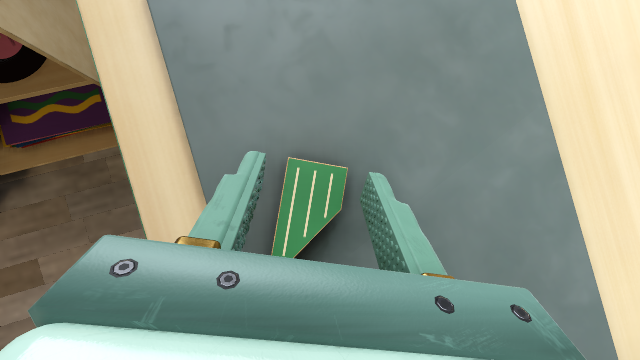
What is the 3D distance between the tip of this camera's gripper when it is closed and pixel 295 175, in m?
0.02

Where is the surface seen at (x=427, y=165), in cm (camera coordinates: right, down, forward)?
(8.3, -1.1, 20.3)

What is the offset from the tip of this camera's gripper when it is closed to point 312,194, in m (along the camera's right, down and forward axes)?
(-0.002, 0.011, 0.015)

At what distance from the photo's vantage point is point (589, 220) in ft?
0.75

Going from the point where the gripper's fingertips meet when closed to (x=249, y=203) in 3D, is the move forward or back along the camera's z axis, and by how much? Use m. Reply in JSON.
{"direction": "back", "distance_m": 0.048}

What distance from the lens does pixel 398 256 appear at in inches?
3.88

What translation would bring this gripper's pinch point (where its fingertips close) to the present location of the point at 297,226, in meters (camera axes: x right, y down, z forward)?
(-0.011, 0.031, 0.013)

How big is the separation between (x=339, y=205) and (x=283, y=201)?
1.41 inches

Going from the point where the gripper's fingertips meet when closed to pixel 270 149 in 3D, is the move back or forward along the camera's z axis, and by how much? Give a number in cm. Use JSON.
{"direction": "forward", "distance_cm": 3.6}

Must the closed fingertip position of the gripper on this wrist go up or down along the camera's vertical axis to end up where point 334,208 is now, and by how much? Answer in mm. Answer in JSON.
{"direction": "down", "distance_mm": 20}

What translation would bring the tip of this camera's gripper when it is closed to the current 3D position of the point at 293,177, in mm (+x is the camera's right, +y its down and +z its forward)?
(-14, 0, 14)

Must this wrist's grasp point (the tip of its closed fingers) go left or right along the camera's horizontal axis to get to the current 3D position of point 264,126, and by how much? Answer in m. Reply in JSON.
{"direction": "left", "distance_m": 0.037}

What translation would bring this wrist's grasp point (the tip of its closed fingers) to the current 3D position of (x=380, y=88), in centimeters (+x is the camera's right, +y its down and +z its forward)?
(4.9, -6.8, 4.7)

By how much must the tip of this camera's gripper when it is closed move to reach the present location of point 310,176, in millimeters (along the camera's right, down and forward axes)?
(-3, -1, 15)

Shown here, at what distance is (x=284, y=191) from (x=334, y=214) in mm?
35

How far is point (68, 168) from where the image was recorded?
0.92 m

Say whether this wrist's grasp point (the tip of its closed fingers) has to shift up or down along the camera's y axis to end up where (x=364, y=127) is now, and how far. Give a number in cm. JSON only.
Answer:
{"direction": "up", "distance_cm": 3.8}

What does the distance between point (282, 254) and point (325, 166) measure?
0.06 metres

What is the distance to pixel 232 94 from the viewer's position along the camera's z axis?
0.19 metres

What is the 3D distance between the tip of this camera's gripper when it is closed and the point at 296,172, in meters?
0.02
